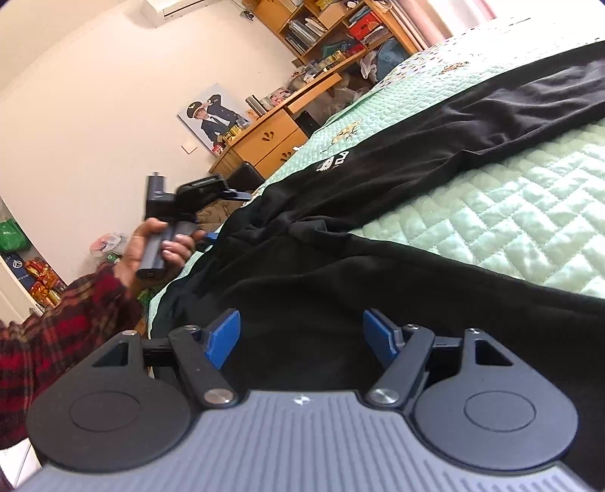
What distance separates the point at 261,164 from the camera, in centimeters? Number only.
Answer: 148
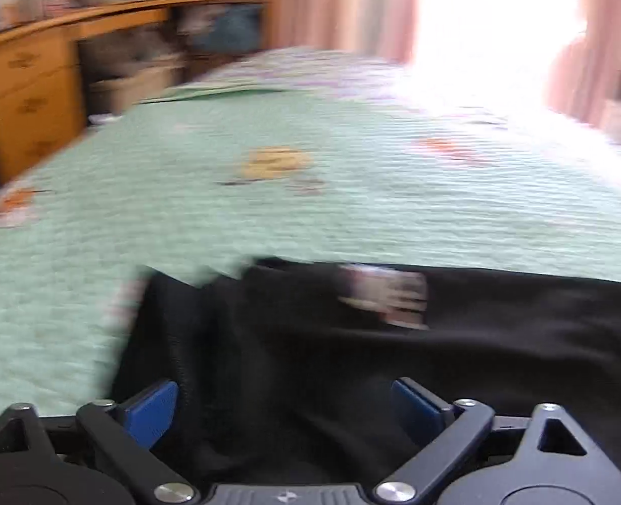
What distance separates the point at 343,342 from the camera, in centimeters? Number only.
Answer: 23
